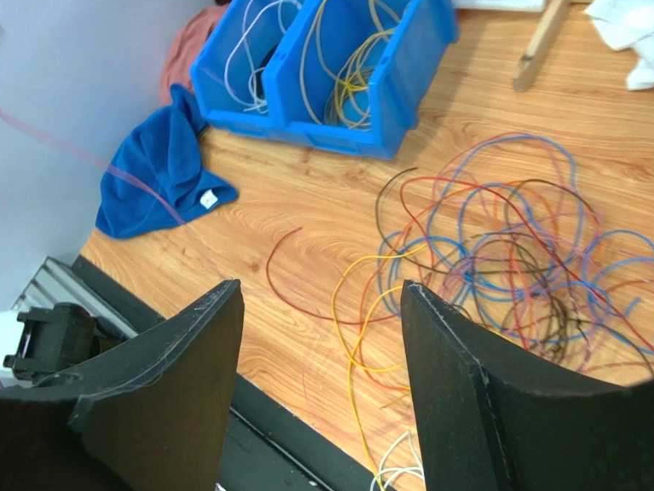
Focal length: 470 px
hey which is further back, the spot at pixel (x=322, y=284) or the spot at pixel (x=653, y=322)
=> spot at pixel (x=322, y=284)
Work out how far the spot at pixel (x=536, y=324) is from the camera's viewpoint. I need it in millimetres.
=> 421
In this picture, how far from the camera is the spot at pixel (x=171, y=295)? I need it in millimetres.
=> 635
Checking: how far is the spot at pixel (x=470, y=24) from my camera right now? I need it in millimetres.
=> 599
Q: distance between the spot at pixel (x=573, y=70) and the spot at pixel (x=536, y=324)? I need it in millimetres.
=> 287
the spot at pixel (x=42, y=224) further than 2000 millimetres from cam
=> no
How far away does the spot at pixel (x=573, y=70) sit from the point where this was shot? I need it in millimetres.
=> 508
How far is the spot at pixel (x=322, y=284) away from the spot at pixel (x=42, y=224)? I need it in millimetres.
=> 530
